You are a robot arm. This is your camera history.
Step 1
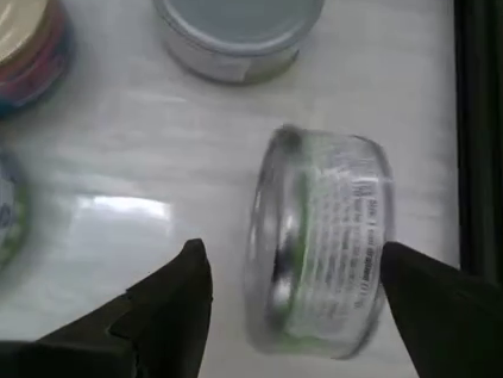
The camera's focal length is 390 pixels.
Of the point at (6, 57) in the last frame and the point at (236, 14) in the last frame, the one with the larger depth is the point at (236, 14) in the last frame.
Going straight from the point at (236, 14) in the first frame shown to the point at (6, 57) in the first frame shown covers 10 centimeters.
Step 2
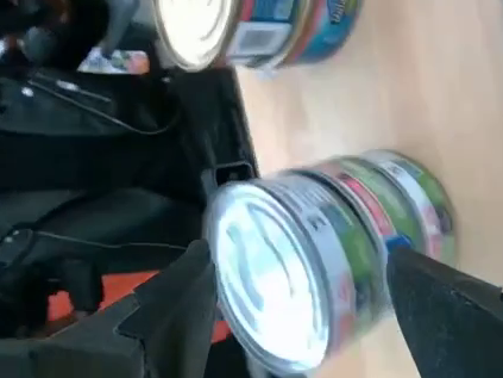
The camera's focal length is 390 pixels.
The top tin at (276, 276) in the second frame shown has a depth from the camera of 15 centimeters.
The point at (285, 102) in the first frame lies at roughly 21 centimeters from the camera.
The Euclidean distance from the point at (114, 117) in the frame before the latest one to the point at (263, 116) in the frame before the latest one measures 8 centimeters.
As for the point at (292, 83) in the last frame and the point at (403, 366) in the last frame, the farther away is the point at (292, 83) in the last frame.
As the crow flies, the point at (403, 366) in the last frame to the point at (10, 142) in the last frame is 91 centimeters.
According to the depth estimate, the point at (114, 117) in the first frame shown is 20 centimeters from the camera.
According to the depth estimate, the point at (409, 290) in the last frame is 9 centimeters from the camera.
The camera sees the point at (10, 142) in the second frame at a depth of 86 centimeters.
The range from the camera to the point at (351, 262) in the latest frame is 15 centimeters.
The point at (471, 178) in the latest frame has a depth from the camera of 18 centimeters.
